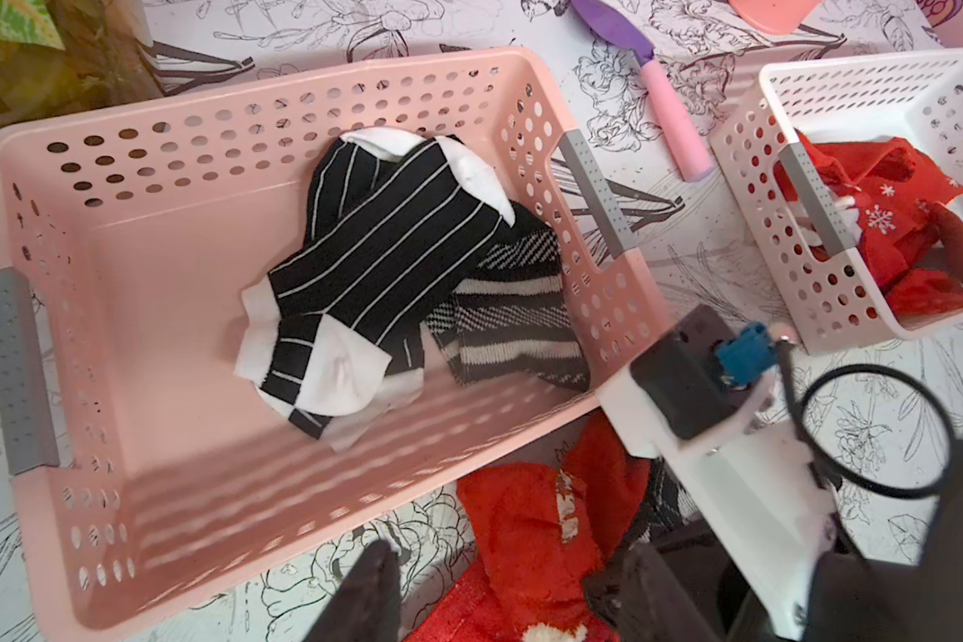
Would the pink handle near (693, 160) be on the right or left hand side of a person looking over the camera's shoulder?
right
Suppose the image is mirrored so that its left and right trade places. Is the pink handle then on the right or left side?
left
